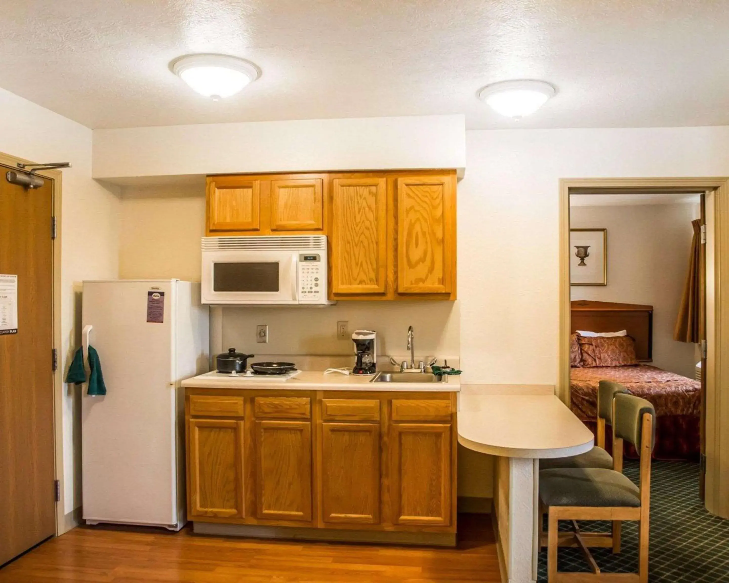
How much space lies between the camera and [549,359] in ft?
11.5

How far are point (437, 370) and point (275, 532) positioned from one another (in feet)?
4.28

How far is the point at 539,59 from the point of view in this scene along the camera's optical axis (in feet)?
8.04

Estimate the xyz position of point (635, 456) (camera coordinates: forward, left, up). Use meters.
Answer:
(4.56, -2.22, -1.35)

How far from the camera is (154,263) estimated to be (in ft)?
12.4

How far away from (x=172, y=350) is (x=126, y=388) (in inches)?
14.3

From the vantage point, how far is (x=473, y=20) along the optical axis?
2102mm

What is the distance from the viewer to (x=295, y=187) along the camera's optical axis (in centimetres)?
334

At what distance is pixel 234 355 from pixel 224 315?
0.41 metres

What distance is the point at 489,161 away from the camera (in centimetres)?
354

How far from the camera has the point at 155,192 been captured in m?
3.76

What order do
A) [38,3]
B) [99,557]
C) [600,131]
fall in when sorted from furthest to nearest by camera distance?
[600,131]
[99,557]
[38,3]

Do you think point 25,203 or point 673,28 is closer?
point 673,28

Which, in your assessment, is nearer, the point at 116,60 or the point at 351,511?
the point at 116,60

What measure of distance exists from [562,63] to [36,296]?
2915 mm

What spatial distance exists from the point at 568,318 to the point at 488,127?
4.23 ft

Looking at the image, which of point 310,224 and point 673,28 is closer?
point 673,28

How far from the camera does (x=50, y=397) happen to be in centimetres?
314

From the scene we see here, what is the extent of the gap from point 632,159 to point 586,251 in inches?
120

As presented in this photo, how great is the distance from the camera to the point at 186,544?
10.1ft

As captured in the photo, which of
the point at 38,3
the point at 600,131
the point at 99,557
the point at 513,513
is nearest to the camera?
the point at 38,3

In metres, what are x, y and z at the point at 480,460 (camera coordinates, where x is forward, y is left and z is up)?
(3.53, -0.74, -1.07)

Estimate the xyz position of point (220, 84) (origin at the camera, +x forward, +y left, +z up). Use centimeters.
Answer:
(254, 66, 94)
